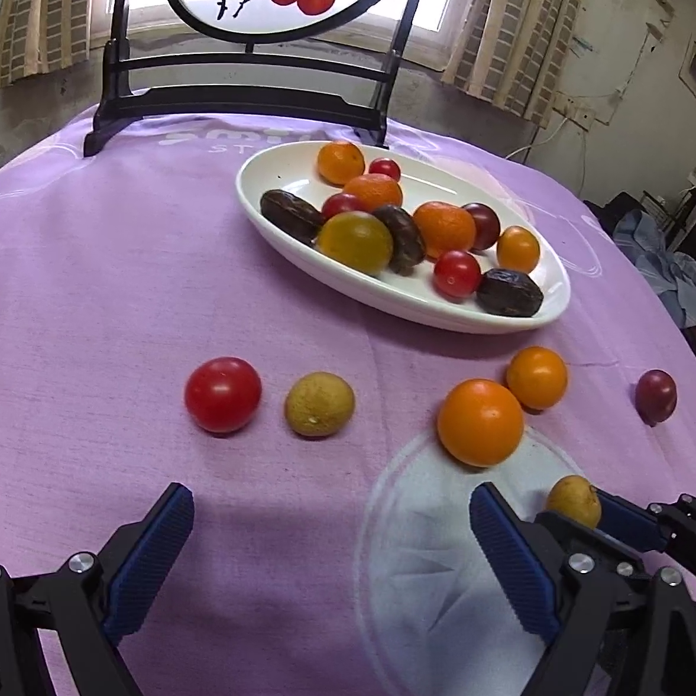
> Which way across the photo must the red tomato at 387,167 be dragged so that it reaches the cherry tomato at 222,391? Answer right or left. Return JSON.
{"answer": "left"}
> Toward which side of the frame must the orange tomato at 478,425 be moved to get to the white plate at 284,167? Say left or right. Return JSON.
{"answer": "left"}
> Relative to the photo, should the red tomato at 387,167 be pushed down or up so it arrives at the cherry tomato at 222,391? Return JSON.
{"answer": "down"}
> For the red tomato at 387,167 to reach the orange tomato at 478,425, which vertical direction in the image does it need to move? Return JSON.
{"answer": "down"}
